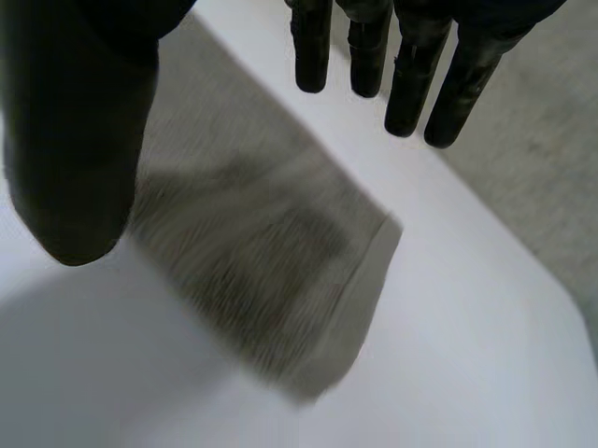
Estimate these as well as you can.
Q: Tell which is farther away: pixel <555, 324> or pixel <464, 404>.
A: pixel <555, 324>
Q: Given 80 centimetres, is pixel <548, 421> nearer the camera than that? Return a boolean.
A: true
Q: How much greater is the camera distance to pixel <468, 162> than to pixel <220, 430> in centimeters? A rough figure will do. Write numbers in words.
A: thirty-nine centimetres
